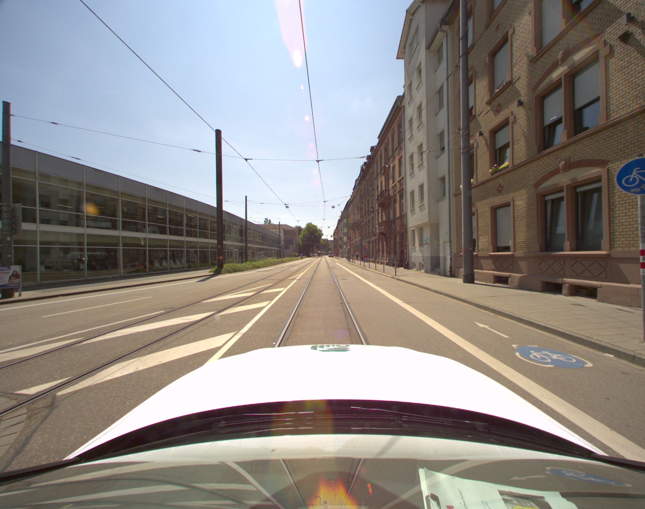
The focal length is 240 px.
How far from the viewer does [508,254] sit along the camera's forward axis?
9496 mm

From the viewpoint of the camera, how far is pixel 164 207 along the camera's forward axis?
22.2 meters

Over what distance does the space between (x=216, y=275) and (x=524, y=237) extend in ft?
63.1

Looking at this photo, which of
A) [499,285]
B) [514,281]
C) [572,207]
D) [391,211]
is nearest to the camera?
[572,207]

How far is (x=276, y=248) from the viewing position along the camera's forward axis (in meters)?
64.7

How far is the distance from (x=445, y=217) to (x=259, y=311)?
496 inches

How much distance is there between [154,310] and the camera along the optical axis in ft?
22.4

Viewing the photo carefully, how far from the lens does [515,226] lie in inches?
362

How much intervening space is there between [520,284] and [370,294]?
5.59m

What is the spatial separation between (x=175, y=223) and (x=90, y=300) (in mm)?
24666

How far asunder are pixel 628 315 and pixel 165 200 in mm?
26263

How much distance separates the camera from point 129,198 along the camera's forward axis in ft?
61.4

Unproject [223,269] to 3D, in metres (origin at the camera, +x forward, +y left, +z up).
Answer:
(21.42, 9.20, -1.40)

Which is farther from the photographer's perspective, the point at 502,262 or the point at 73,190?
the point at 73,190

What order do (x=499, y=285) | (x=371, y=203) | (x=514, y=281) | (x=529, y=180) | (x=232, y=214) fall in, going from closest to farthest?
(x=529, y=180) → (x=514, y=281) → (x=499, y=285) → (x=232, y=214) → (x=371, y=203)

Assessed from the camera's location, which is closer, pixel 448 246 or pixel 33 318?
pixel 33 318

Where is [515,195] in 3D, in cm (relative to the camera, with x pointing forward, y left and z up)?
(925, -721, 216)

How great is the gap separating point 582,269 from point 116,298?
1588 cm

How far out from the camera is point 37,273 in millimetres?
12918

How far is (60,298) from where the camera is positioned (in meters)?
9.98

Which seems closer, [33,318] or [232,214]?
[33,318]

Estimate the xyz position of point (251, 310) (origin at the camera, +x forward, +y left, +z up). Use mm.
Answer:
(6609, 2079, -1549)

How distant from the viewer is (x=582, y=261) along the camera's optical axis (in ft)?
22.5
